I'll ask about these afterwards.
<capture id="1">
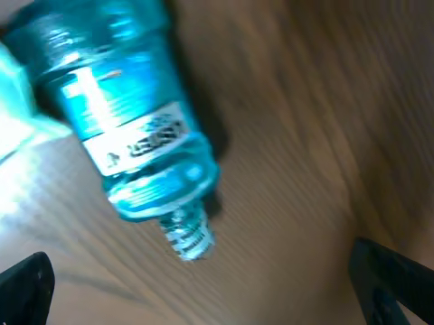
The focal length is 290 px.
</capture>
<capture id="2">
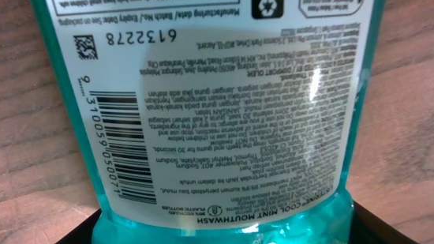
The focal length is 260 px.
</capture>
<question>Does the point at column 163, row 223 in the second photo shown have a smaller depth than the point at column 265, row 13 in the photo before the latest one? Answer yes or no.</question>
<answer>yes</answer>
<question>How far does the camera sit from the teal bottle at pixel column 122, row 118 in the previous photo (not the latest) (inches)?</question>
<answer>6.1 in</answer>
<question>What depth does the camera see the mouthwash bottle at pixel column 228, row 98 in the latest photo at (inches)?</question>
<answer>2.1 in</answer>
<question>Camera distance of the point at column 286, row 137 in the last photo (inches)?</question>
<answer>2.3 in</answer>
